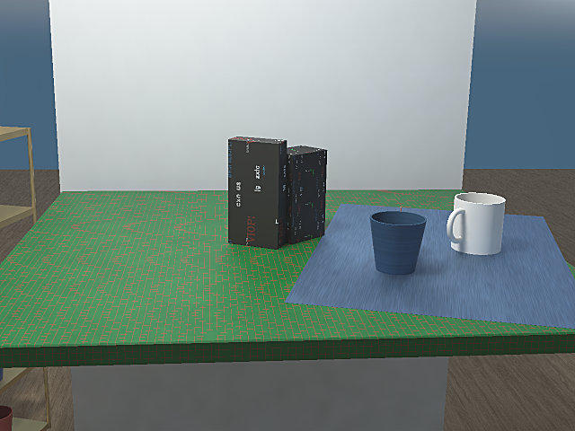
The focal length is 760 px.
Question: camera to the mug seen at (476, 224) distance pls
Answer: 129 cm

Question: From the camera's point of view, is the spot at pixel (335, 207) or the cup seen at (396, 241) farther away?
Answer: The spot at pixel (335, 207)

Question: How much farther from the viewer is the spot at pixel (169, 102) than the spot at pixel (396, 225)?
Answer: 57 cm

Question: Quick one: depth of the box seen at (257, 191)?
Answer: 130 cm

